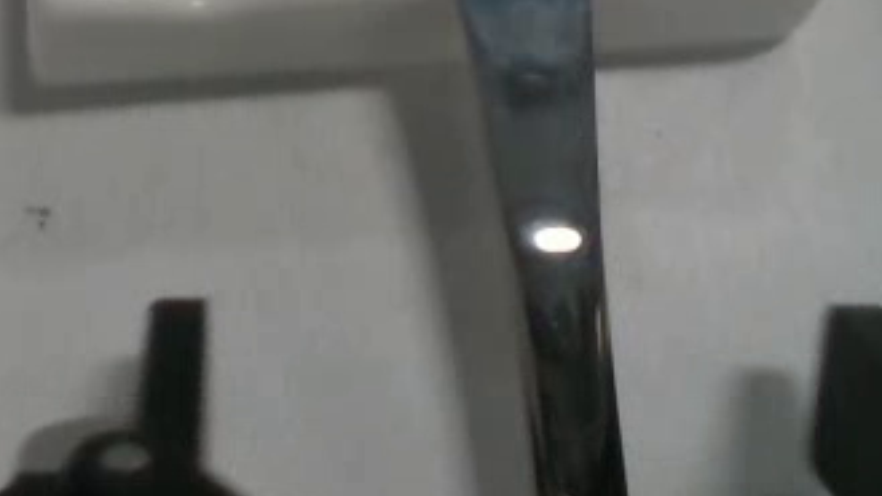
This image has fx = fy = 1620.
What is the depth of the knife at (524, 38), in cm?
20.1
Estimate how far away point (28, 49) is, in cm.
22.2
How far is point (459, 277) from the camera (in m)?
0.21
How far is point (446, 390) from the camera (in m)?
0.21
